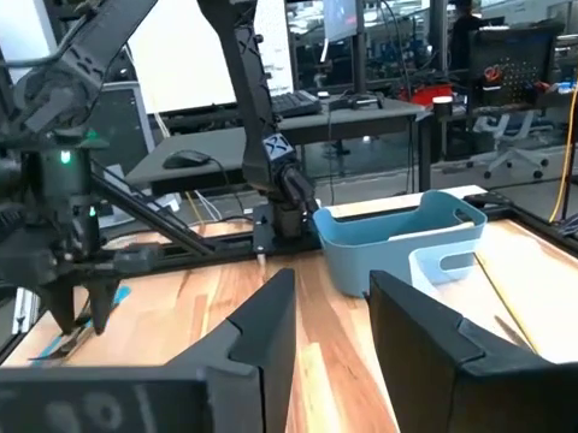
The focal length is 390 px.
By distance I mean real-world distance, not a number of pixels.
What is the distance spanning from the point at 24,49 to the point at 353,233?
3.328 metres

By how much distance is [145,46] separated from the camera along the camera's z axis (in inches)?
115.63

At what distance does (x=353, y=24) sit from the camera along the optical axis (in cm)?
100.9

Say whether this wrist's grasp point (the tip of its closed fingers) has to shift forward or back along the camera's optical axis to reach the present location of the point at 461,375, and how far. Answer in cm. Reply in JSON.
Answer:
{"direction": "back", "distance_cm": 5.3}

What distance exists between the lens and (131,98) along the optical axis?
6.050ft

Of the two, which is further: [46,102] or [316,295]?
[316,295]

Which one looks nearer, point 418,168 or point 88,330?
point 88,330

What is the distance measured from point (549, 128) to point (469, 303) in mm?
3613

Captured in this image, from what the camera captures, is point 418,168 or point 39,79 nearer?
point 39,79

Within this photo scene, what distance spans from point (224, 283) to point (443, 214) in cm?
33.3

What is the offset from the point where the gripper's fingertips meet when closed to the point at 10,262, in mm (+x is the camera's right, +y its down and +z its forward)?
(-256, 22, 235)

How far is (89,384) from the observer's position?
0.115 feet

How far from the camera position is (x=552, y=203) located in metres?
2.648

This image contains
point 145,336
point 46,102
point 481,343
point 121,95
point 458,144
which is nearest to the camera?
point 481,343

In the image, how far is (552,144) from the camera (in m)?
3.358

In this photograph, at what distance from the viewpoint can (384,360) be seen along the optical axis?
0.090 metres

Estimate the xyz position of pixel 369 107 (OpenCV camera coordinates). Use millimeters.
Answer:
(217, -293, 1042)

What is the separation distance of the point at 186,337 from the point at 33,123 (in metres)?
0.271

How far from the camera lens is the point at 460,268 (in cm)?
43.5

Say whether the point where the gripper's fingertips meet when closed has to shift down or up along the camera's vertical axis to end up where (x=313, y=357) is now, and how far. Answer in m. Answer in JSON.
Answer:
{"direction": "down", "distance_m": 0.127}

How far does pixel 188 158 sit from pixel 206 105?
2.274 metres

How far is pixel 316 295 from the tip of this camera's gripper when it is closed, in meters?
0.408

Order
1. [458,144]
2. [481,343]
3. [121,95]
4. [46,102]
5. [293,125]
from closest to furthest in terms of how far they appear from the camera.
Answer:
[481,343] → [46,102] → [293,125] → [121,95] → [458,144]

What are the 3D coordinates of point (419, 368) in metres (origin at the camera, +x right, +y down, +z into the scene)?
(0.024, 0.028, 0.070)

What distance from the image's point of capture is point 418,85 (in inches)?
97.97

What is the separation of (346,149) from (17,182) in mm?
3621

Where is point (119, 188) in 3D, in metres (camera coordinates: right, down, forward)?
(-0.249, -0.042, 0.582)
